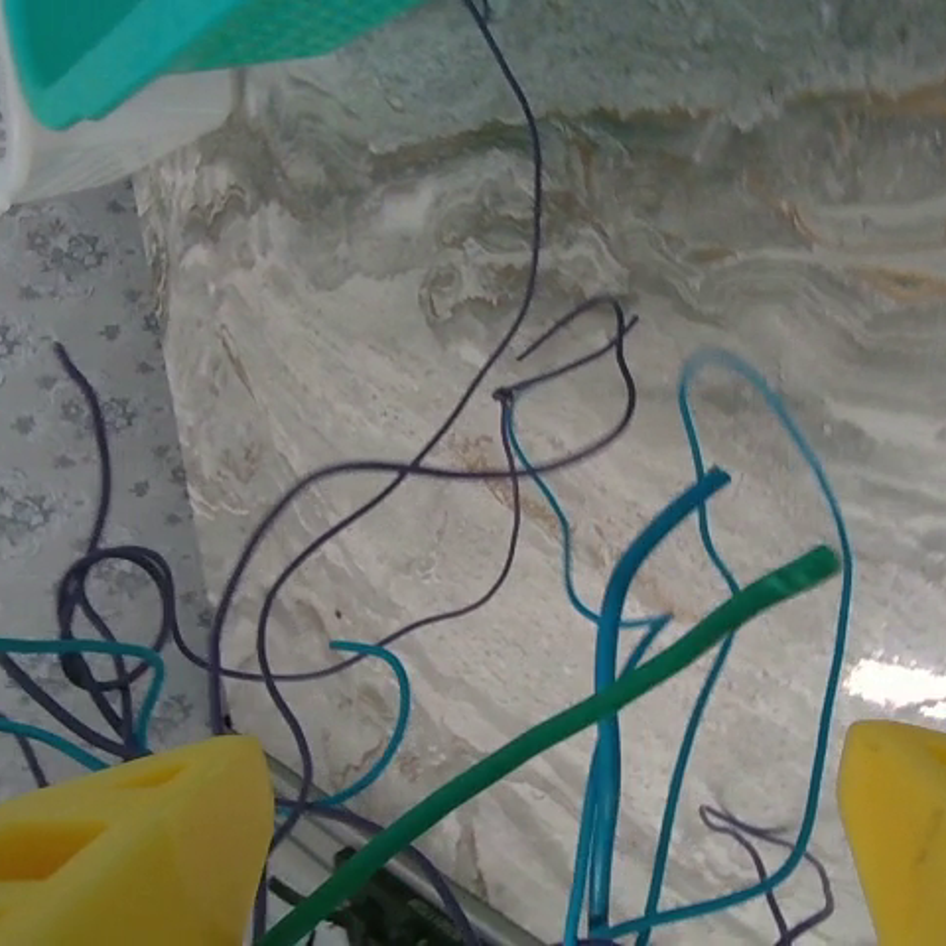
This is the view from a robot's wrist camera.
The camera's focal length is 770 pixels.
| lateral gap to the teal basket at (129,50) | left: 4.3 in |
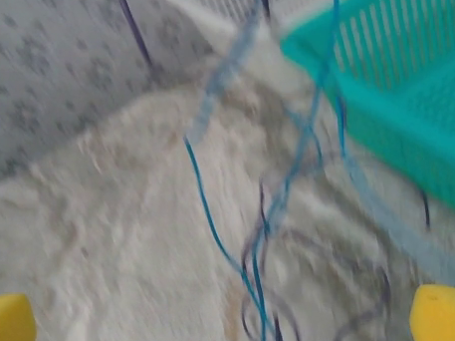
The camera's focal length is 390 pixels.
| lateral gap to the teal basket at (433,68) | right: 8.1 in |
